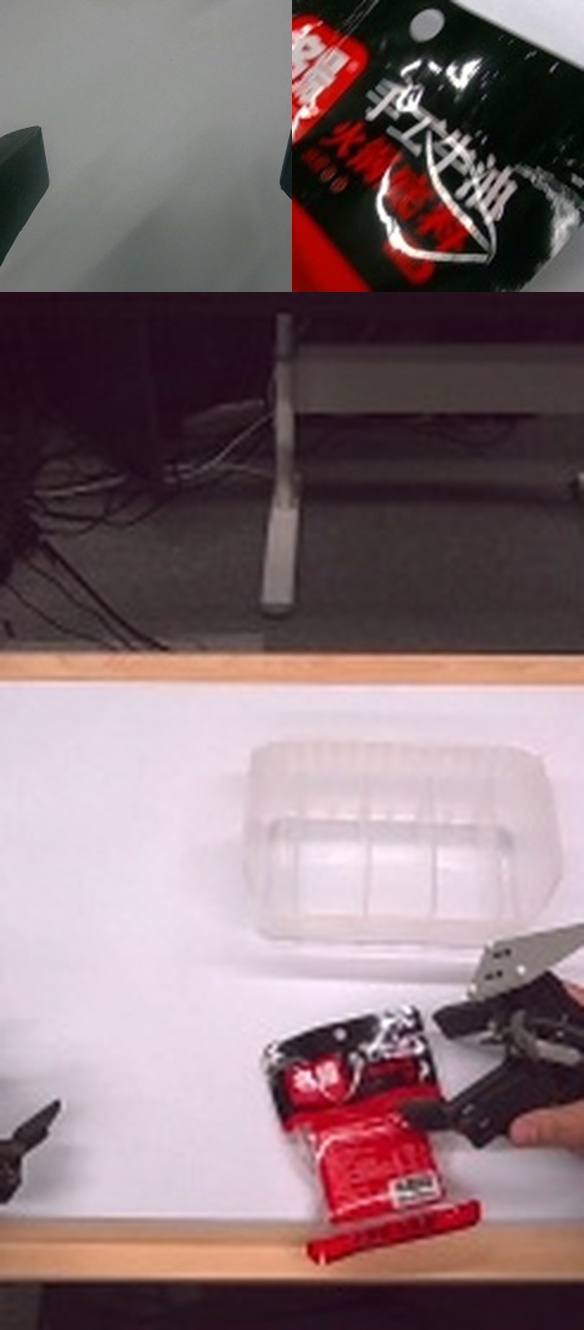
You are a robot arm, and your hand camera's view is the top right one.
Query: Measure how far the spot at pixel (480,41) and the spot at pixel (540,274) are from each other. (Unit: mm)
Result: About 56 millimeters, straight-line.
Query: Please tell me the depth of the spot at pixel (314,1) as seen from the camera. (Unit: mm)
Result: Depth: 145 millimeters.
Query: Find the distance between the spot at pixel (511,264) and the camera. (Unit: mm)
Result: It's about 106 millimeters away.
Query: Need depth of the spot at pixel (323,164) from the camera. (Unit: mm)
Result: The camera is 121 millimeters from the spot at pixel (323,164).
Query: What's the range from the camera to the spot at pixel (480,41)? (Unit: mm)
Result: Estimated at 127 millimeters.
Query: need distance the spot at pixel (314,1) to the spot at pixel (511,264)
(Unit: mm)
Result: ~91 millimeters
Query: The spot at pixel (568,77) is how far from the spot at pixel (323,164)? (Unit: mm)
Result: About 59 millimeters.
